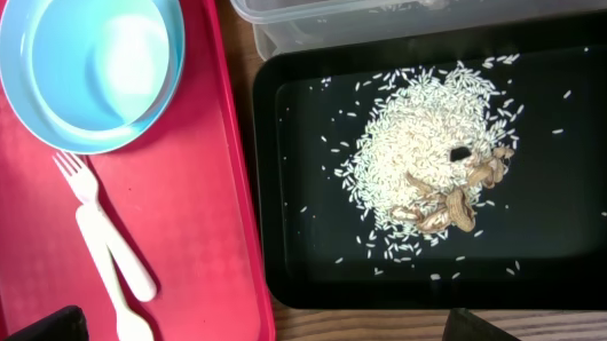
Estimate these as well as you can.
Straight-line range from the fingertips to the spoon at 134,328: 28.1 cm.
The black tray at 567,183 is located 27.6 cm from the end effector's fingertips.
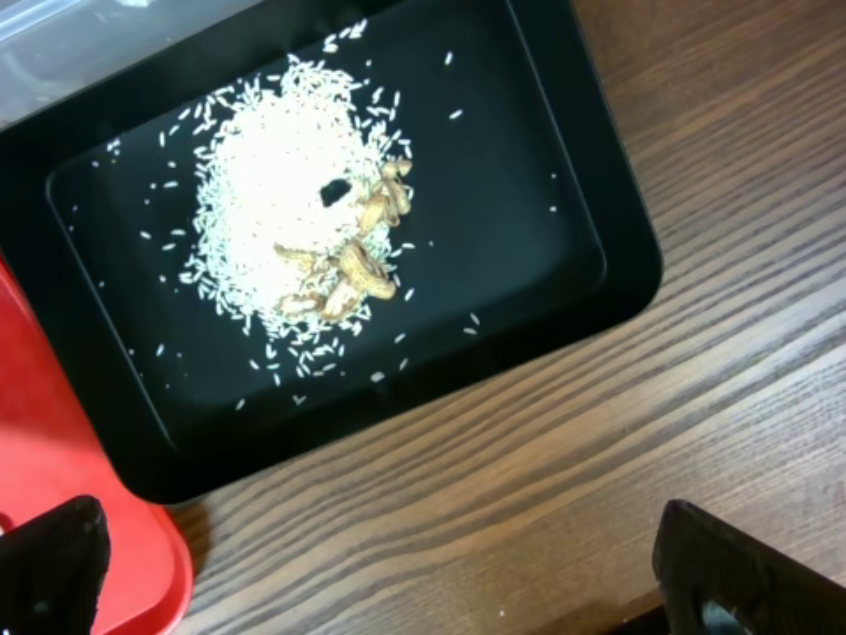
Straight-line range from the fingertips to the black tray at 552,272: 21.9 cm.
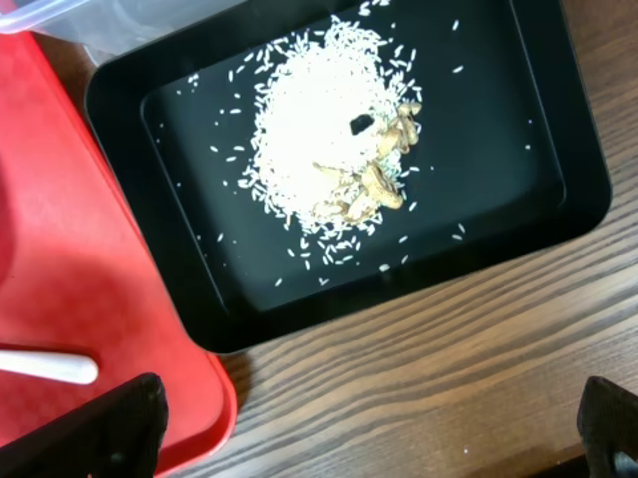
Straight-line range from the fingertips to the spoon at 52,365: 32.3 cm.
